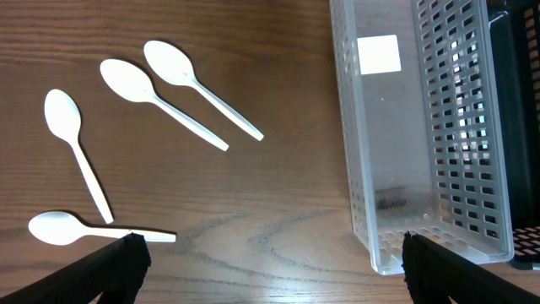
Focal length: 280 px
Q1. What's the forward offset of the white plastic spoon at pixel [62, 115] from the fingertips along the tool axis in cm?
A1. approx. 23.0 centimeters

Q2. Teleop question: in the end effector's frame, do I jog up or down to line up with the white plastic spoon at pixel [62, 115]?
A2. down

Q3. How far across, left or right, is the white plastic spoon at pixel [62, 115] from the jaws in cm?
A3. left by 24.2 centimeters

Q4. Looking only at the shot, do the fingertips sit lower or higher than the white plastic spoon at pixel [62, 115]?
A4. lower

